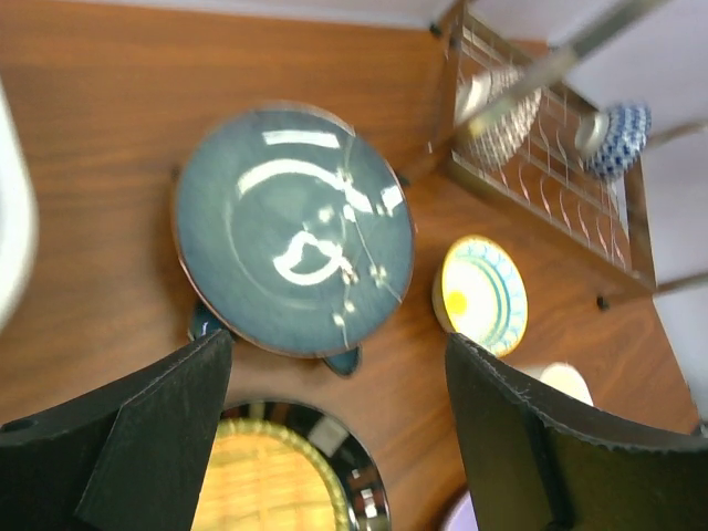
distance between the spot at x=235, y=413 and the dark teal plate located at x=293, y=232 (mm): 151
